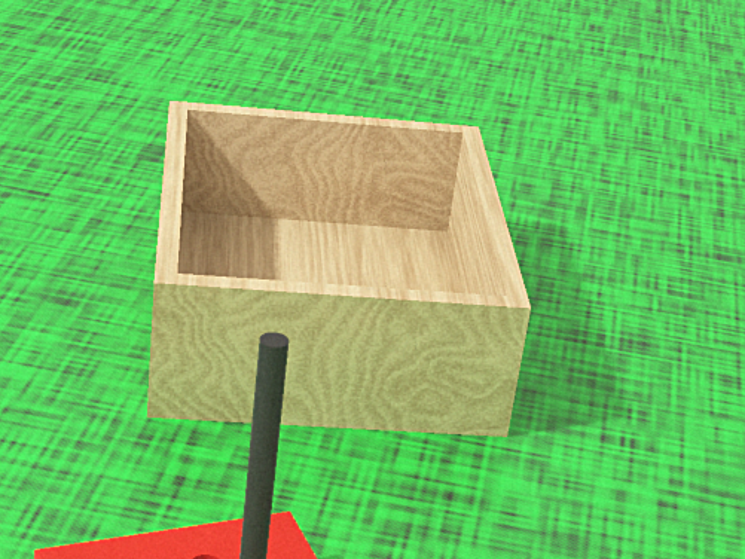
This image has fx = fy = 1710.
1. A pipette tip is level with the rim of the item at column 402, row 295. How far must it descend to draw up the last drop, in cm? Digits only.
2.7
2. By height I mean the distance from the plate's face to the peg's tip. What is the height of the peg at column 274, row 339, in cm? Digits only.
6.2
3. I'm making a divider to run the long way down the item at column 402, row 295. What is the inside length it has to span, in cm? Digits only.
7.9
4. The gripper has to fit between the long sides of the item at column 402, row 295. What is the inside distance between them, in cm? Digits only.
6.5
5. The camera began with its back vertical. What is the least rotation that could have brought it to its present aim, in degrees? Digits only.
28
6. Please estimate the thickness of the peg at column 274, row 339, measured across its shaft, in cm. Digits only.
0.4
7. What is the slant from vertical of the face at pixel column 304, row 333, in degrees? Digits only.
0
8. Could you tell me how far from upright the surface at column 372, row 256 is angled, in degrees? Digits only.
90
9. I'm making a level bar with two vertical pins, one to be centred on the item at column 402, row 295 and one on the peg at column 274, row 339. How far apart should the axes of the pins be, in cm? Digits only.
13.5
